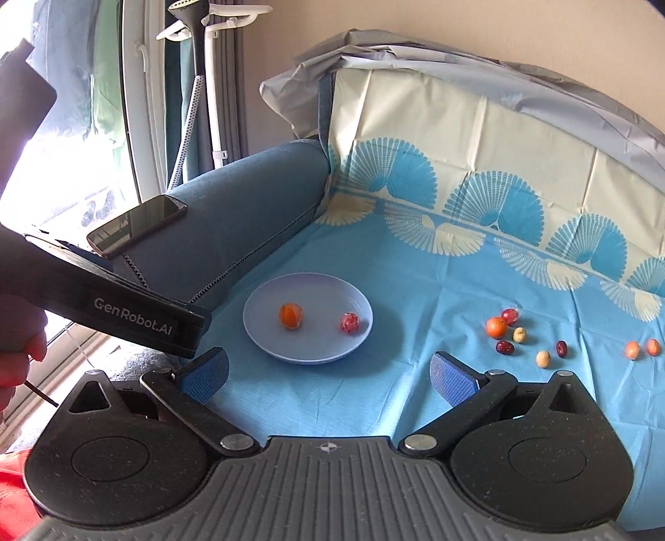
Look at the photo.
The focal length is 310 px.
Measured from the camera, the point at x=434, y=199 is 75.4 cm away.
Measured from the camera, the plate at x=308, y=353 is 43.0 cm away.
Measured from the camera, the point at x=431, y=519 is 3.6 cm away.
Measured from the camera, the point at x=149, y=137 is 98.4 cm away.
